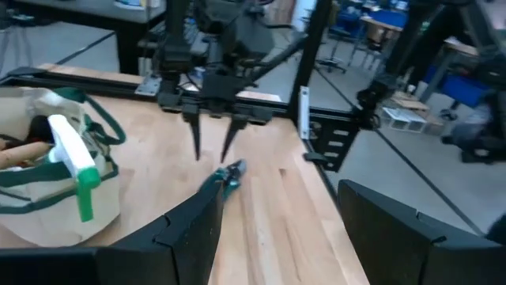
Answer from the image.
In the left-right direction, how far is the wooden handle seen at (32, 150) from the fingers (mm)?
Looks like 260 mm left.
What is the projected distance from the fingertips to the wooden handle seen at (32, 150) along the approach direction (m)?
Still 0.167 m.
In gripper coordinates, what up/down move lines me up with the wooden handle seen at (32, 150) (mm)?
Move the gripper 47 mm down.
